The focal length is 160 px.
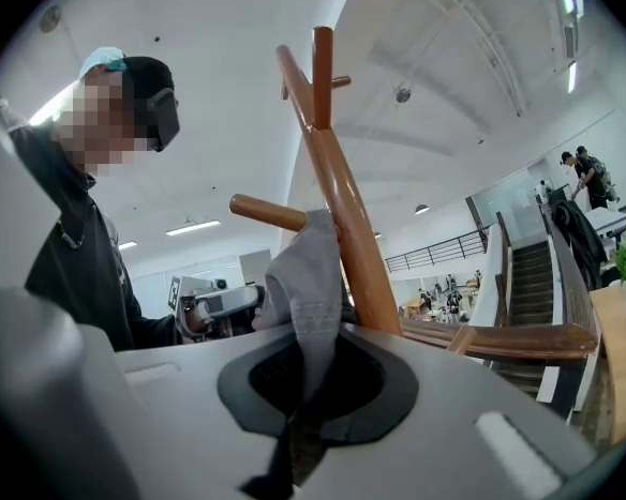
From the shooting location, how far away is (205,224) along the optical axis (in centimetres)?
318.4

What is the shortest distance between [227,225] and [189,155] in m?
2.437

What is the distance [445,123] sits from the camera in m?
2.345

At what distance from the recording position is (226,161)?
2.768 m

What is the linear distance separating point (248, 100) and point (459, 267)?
7746 mm

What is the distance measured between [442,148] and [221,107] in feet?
16.900

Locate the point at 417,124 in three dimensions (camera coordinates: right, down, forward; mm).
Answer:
(2142, -2608, 2418)

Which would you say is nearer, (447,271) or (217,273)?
(217,273)

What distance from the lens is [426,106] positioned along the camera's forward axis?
1960 millimetres

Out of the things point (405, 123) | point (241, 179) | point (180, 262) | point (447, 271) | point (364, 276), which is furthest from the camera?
point (447, 271)

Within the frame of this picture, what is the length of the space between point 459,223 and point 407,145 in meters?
4.071

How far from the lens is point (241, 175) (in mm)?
3264

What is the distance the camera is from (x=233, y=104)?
1.730 metres

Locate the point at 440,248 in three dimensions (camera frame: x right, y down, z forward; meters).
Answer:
(5.245, 0.000, 5.578)

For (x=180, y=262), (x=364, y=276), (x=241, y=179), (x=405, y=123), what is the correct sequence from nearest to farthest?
(x=364, y=276)
(x=405, y=123)
(x=241, y=179)
(x=180, y=262)

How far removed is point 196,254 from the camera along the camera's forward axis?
423.1 cm

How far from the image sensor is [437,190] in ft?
16.505

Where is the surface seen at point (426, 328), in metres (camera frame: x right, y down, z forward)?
(0.417, 0.299, 0.492)

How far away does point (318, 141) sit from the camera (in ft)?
0.418

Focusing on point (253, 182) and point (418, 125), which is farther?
point (253, 182)

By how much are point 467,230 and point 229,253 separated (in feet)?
26.588

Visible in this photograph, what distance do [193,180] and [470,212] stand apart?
846.6 cm
